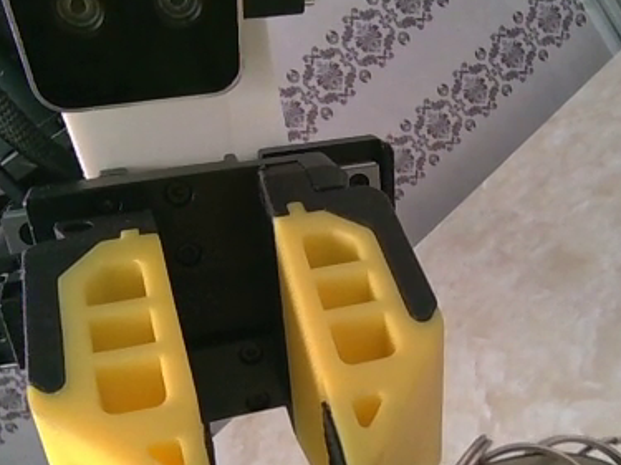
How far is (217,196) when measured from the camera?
15.3 centimetres

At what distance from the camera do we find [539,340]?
0.515 meters

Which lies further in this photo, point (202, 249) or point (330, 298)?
point (202, 249)

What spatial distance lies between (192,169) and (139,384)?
59mm

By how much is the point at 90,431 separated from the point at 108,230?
0.161ft

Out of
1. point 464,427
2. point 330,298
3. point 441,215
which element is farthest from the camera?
point 441,215

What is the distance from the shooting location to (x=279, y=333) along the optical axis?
16.8 cm

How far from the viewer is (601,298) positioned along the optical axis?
49.9 centimetres

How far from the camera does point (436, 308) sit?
0.120m

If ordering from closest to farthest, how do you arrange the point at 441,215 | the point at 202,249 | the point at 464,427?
the point at 202,249, the point at 464,427, the point at 441,215

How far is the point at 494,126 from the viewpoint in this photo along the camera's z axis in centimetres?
80.7

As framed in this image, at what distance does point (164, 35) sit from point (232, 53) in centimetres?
1.5

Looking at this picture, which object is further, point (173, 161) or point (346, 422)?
point (173, 161)

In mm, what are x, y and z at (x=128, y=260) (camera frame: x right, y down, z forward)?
(-35, 6, 127)

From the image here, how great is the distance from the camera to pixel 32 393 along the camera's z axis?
10.3 cm

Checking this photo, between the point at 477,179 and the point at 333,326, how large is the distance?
73.9 centimetres

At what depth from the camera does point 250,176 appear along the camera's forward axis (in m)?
0.153

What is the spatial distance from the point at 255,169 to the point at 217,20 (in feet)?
0.107

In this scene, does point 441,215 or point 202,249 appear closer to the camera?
point 202,249

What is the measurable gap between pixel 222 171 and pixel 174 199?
13 mm

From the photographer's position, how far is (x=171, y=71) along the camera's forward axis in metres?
0.145

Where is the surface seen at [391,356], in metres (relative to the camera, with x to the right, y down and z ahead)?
(0.014, 0.022, 0.112)

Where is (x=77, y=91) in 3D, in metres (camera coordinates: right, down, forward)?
(-0.050, -0.030, 0.144)
